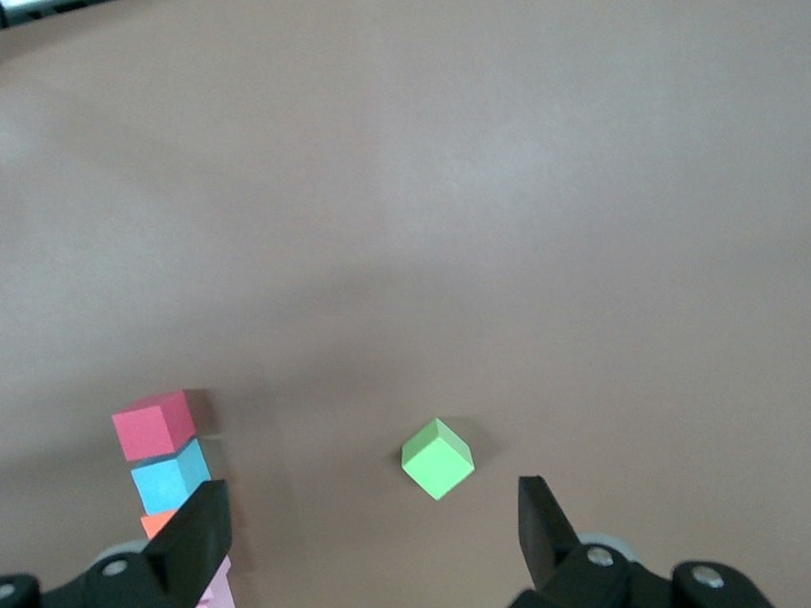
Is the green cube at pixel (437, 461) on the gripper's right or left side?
right
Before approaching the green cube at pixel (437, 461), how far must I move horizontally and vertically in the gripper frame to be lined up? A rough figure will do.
5 centimeters to the right and 17 centimeters down
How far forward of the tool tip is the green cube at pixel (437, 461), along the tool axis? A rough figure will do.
about 38 centimeters
